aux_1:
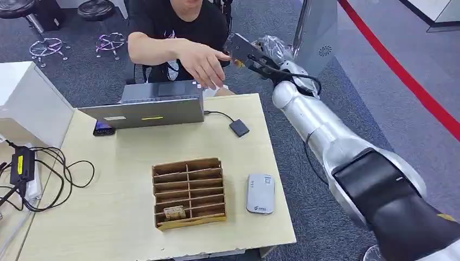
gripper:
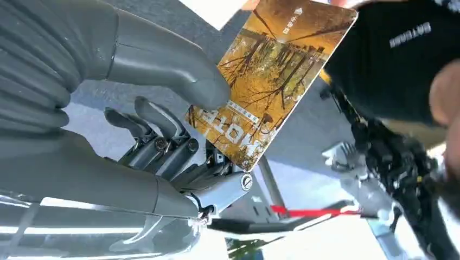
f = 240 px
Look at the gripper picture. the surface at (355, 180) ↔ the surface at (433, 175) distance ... 1.4 feet.
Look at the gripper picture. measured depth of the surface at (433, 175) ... 4.3 feet.
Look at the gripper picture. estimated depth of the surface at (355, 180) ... 4.4 feet.
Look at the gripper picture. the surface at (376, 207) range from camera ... 4.0 feet.
